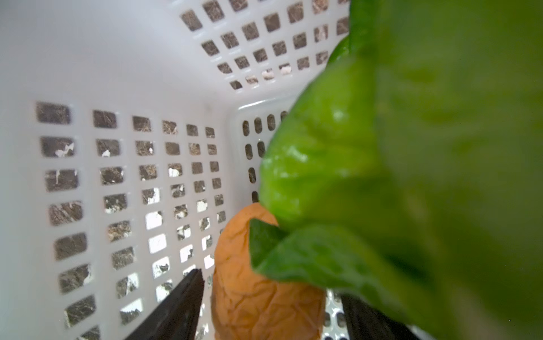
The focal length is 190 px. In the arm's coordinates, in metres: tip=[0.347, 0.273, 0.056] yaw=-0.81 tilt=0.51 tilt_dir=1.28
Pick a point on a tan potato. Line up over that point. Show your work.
Tan potato: pixel (249, 303)
Spot straight below the gripper: (267, 279)
Error right in the image ≈ 0.001 m
Error up in the image ≈ 0.009 m, ignoring height (the point only appears below the landing spot because of the viewpoint)
Image right, in the arm's axes = (cos(yaw), sin(yaw)) = (cos(-0.81), sin(-0.81)) = (0.689, -0.724)
Image up, in the arm's axes = (-sin(yaw), cos(yaw)) = (0.724, 0.689)
Move = error right × image right + error up × image up = 0.001 × (0.689, -0.724) + 0.009 × (0.724, 0.689) = (0.007, 0.005) m
Target = tip + move = (0.347, 0.273) + (0.007, 0.005) = (0.354, 0.278) m
Length of the move = √(0.007² + 0.005²) = 0.009 m
Lined up to begin with (within 0.02 m)? 0.009 < 0.02, so yes
